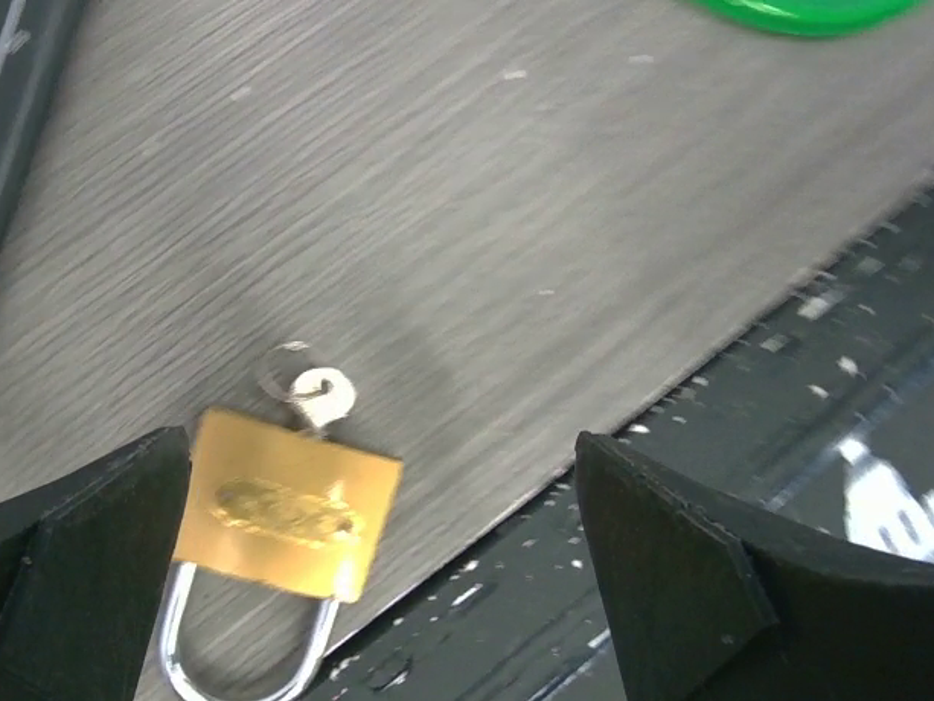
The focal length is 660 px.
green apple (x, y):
green apple not visible
shackle position in the image:
(197, 697)
pixel of the brass padlock:
(287, 520)
